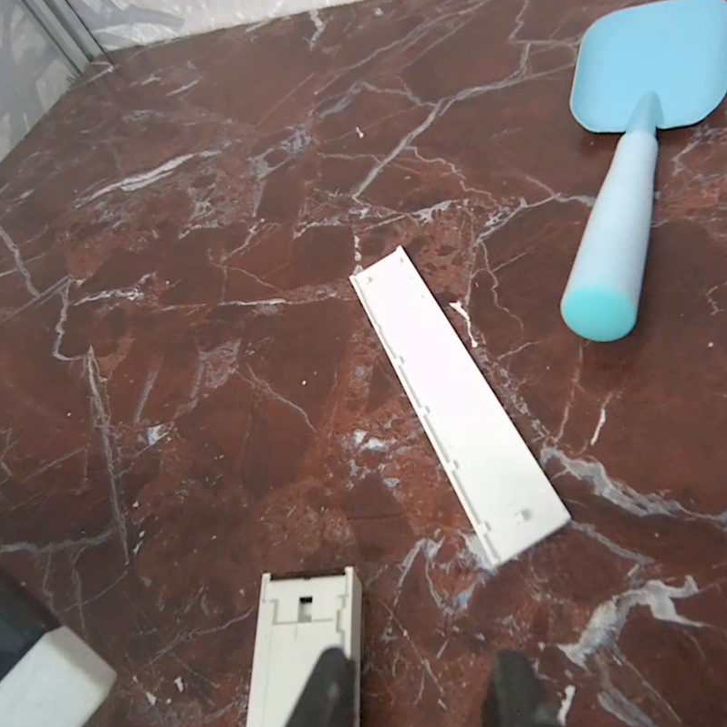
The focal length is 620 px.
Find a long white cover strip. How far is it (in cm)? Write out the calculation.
Location: (500, 482)
Endpoints: (421, 422), (487, 383)
Apparent size = √((487 − 421)² + (422 − 383)²) = 77 px
Actual size ≈ 2.9 cm
Distance from the camera = focal length × actual size / apparent size = 620 × 2.9 / 77 = 23.4 cm
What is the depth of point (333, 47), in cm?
46.1
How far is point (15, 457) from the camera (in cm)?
31.8
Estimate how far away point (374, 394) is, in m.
0.259
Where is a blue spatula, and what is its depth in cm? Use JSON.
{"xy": [658, 53], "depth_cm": 29.8}
